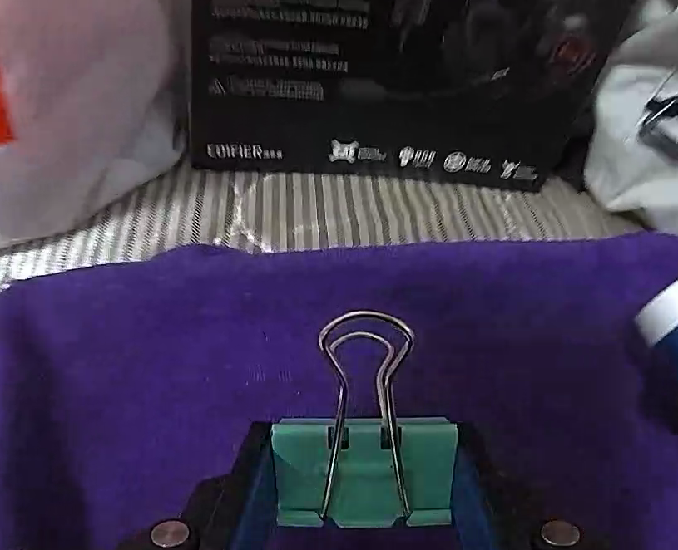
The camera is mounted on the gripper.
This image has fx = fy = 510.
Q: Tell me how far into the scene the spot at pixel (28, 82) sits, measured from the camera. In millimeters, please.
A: About 142 millimeters
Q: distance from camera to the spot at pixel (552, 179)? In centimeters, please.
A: About 32.0 centimeters
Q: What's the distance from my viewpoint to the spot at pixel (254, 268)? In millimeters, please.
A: About 183 millimeters
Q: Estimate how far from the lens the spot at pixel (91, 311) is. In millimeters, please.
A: About 167 millimeters
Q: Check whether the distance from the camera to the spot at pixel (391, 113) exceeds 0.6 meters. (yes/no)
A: No
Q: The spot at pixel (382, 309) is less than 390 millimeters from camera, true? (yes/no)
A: Yes
